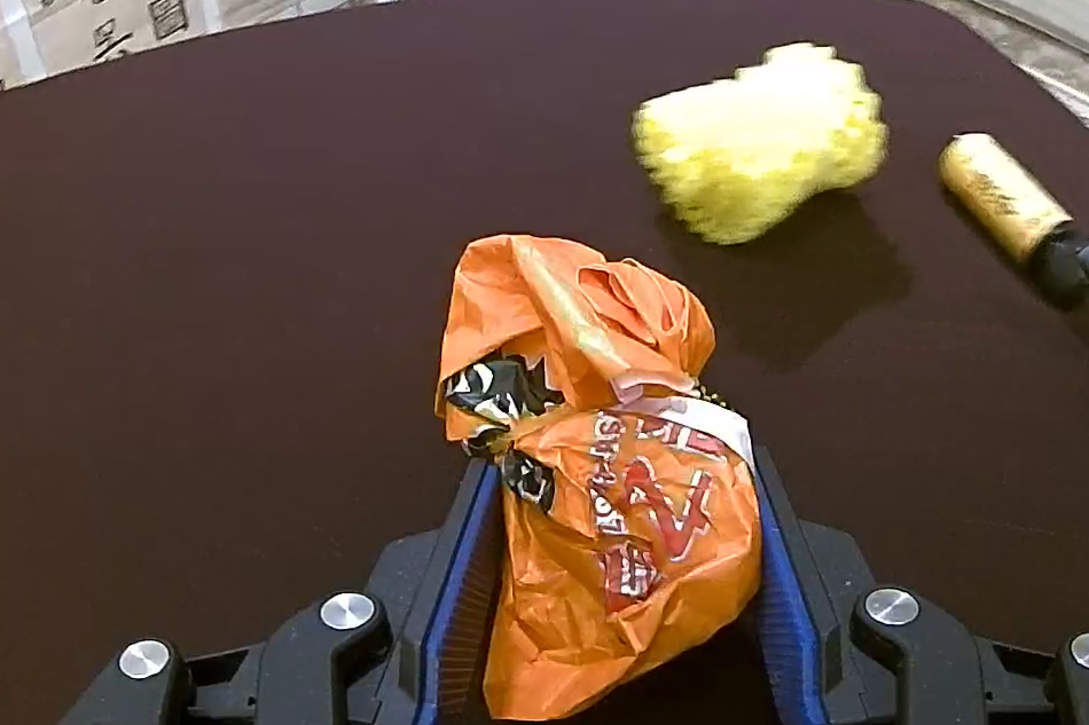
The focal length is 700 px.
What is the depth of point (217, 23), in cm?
88.8
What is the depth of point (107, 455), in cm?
14.7
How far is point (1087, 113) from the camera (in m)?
1.312
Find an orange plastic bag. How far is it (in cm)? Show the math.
Pixel: (572, 356)
Opposite edges: (505, 480), (748, 439)
Size in pixels = sqrt((748 - 505)^2 + (480 - 439)^2) = 246 px
True size ≈ 3.7 cm
Distance = focal length * true size / size in pixels = 700 * 3.7 / 246 = 10.5 cm
